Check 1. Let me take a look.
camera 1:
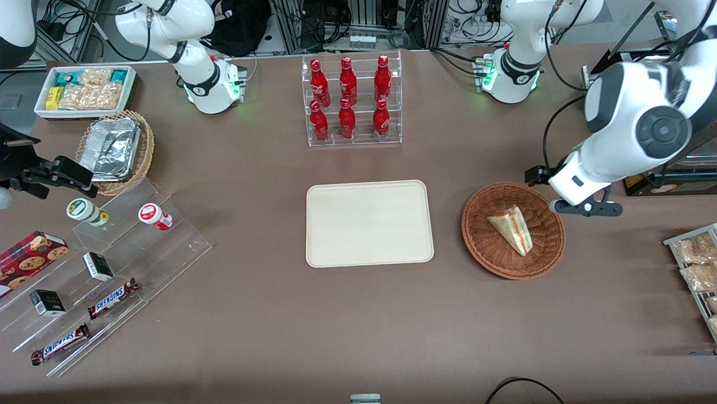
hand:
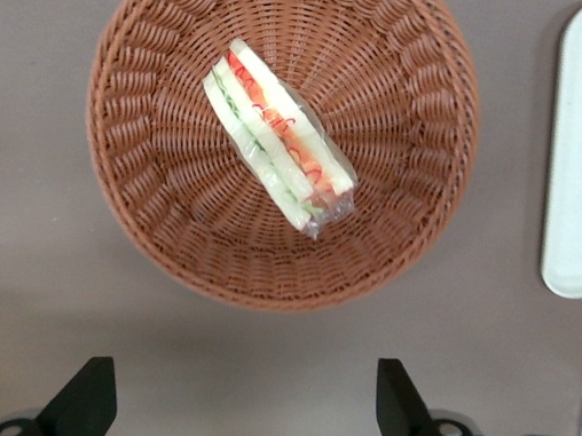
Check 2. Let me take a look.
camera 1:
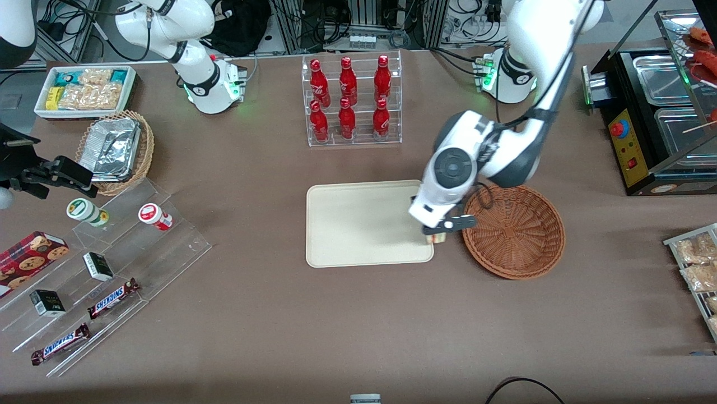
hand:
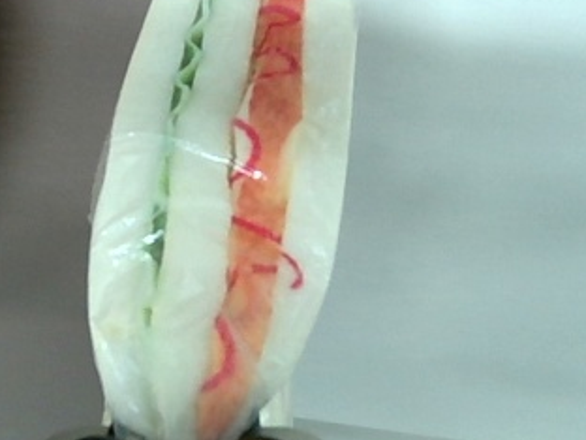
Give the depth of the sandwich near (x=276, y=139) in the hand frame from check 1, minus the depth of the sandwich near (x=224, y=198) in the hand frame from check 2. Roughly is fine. 16 centimeters
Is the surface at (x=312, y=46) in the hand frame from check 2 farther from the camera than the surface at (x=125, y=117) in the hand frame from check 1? nope
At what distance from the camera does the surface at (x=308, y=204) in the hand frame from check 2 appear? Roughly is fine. approximately 12 centimeters
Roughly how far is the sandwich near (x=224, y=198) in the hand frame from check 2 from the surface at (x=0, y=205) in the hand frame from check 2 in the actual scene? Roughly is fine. approximately 22 centimeters
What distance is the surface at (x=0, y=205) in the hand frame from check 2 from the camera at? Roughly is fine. approximately 31 centimeters
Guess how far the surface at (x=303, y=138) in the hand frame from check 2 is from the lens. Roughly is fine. approximately 13 centimeters
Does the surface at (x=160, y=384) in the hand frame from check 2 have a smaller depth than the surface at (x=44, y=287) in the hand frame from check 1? yep
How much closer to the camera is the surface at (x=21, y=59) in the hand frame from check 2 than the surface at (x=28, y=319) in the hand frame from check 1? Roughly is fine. 18 centimeters
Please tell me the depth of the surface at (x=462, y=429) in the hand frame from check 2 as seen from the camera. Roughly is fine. approximately 34 centimeters
